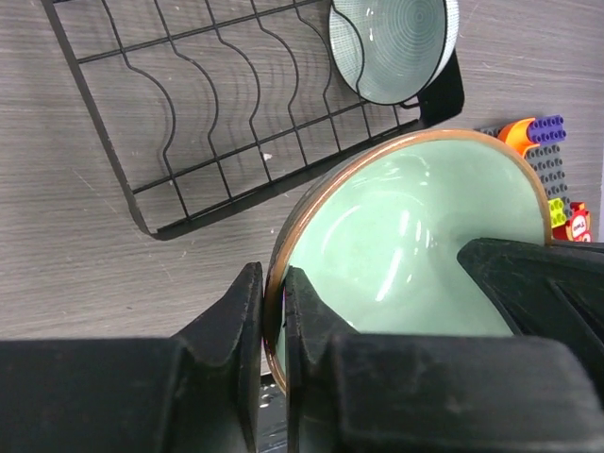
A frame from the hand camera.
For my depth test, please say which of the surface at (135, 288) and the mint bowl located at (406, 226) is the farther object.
The surface at (135, 288)
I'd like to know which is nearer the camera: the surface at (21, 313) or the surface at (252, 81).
The surface at (21, 313)
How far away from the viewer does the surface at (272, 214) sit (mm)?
~353 millimetres
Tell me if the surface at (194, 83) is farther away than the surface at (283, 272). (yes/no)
Yes
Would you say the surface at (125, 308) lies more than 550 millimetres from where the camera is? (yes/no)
No
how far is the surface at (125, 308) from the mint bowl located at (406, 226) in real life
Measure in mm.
~224 millimetres
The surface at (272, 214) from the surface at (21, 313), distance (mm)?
~201 millimetres
